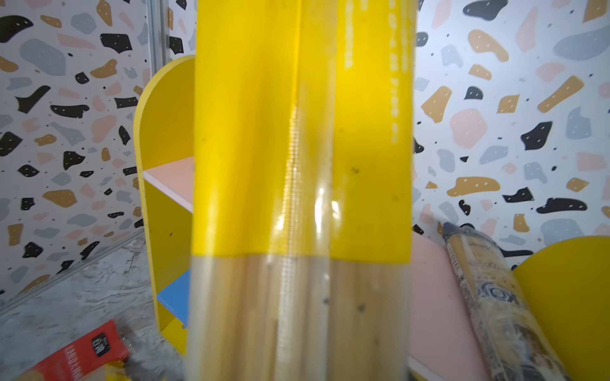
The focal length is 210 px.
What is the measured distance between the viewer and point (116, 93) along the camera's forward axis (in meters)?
0.522

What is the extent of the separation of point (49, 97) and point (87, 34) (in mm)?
144

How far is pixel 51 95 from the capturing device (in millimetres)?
431

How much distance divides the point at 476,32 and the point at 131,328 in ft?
2.769

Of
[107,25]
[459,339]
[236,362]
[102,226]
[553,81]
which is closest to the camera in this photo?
[236,362]

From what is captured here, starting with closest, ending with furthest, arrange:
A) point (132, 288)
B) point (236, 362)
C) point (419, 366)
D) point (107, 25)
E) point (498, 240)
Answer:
point (236, 362), point (419, 366), point (498, 240), point (107, 25), point (132, 288)

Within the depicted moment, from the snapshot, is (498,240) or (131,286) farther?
(131,286)

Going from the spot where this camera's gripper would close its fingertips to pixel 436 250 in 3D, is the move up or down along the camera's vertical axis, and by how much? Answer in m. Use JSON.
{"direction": "down", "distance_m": 0.037}

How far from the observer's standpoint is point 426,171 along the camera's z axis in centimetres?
41.5

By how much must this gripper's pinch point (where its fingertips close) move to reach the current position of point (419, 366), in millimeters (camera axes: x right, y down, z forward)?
(102, 91, 86)

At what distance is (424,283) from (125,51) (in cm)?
74.0

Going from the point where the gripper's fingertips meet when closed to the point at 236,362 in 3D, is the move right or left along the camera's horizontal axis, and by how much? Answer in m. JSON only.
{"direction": "left", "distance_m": 0.018}

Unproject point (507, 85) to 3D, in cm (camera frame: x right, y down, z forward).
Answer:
(32.1, -14.9, 33.0)

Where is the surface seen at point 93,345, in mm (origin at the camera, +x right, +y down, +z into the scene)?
(-403, 287, 415)

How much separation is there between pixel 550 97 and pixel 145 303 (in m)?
0.872

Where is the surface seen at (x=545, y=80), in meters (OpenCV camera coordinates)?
(0.358, -0.148, 0.312)

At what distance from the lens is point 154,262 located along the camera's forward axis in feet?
1.224

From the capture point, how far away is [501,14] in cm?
30.8

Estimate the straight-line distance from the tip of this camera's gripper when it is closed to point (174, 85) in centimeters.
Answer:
29.3

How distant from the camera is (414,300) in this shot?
235mm

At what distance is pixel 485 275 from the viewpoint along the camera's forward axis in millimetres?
251

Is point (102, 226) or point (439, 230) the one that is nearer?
point (439, 230)

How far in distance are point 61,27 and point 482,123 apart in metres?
0.783

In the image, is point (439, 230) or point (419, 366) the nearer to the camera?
point (419, 366)

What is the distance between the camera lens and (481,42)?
326 millimetres

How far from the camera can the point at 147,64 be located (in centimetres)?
55.3

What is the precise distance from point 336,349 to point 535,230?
1.670 feet
